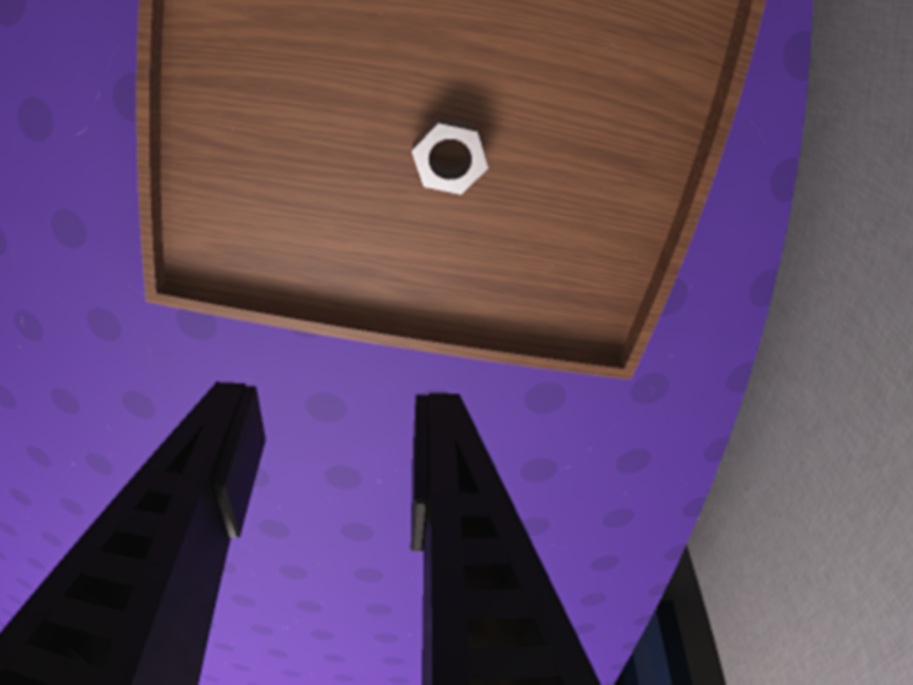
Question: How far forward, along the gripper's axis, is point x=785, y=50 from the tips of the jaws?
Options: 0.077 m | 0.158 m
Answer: 0.158 m

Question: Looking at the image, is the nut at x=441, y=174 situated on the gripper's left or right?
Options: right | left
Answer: right

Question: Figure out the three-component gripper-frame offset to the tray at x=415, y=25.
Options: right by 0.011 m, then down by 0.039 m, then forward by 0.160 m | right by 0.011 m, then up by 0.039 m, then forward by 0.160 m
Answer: right by 0.011 m, then up by 0.039 m, then forward by 0.160 m

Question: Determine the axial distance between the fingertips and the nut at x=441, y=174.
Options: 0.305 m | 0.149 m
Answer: 0.149 m

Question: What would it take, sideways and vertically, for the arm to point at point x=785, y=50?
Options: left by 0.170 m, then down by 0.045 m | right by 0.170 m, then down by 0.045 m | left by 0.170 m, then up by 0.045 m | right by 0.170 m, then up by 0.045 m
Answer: right by 0.170 m, then up by 0.045 m

